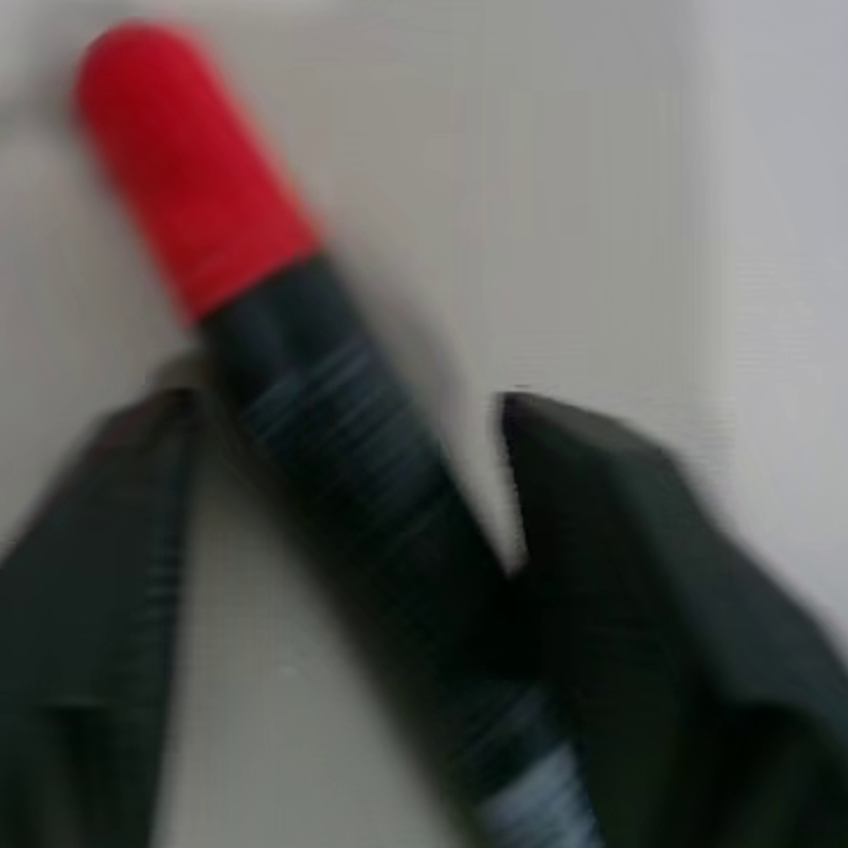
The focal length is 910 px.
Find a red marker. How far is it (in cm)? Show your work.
Position in the image: (190, 176)
Edge pixels: (293, 504), (427, 427)
Span in pixels = sqrt((427 - 293)^2 + (504 - 427)^2) = 155 px
Physical span: about 1.6 cm
Distance = focal length * physical span / span in pixels = 910 * 1.6 / 155 = 9.4 cm
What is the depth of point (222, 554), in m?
0.090
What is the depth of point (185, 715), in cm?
8.7
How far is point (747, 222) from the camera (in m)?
0.112
